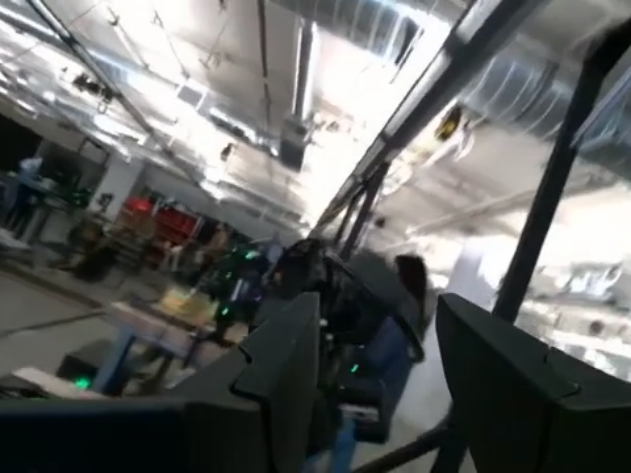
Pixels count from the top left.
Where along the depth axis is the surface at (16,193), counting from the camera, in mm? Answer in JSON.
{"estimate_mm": 4455}
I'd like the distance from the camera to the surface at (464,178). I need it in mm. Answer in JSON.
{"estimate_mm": 2945}
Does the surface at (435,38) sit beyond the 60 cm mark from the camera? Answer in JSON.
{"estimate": true}
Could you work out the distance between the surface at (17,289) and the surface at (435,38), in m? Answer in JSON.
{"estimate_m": 3.87}
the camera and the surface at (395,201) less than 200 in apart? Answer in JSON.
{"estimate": true}
